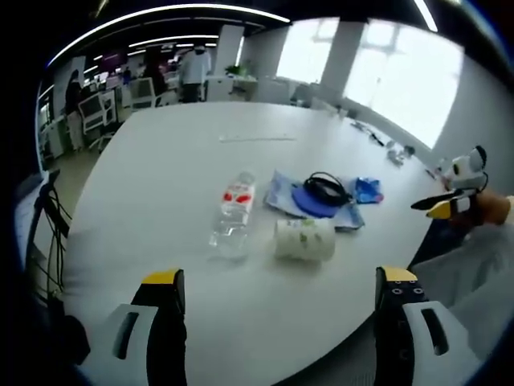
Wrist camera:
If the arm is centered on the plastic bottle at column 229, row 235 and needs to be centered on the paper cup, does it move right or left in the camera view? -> right
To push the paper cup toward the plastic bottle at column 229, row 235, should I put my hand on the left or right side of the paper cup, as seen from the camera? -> right
